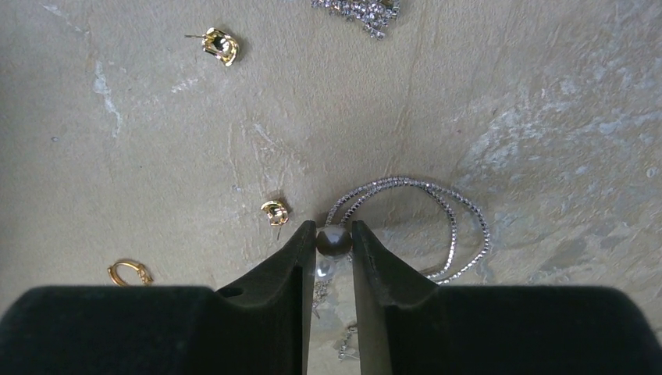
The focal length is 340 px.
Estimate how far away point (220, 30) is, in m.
0.118
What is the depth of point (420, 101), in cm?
12.5
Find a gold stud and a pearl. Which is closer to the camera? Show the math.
Gold stud: pixel (219, 43), depth ~ 11.8 cm
Pearl: pixel (334, 237), depth ~ 14.9 cm
Compare the depths: 11.8 < 14.9
Closer to the camera: gold stud
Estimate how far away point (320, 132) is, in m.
0.134
